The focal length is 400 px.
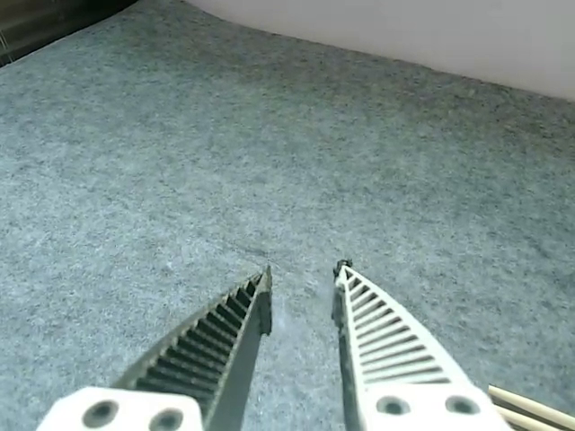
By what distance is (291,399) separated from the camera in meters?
0.20

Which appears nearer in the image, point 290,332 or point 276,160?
point 290,332

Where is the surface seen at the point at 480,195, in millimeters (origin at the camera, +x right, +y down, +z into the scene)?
(142, -14, 301)

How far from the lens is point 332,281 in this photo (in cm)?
24.8

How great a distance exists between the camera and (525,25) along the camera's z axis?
37.3 cm

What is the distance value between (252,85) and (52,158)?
7.50 inches

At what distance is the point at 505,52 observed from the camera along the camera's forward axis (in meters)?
0.39

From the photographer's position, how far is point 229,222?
0.917 feet

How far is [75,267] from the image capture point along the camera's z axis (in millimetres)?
252

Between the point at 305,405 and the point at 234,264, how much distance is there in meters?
0.09

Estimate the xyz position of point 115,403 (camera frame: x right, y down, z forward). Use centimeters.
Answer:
(-3.1, 3.4, 7.3)

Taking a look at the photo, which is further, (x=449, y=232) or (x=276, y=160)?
(x=276, y=160)

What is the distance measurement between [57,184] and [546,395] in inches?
13.21

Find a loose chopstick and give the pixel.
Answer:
[531,409]

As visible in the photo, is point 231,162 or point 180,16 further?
point 180,16

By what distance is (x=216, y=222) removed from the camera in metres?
0.28

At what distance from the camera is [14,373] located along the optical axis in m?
0.21

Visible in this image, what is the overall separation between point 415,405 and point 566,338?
20.6 cm
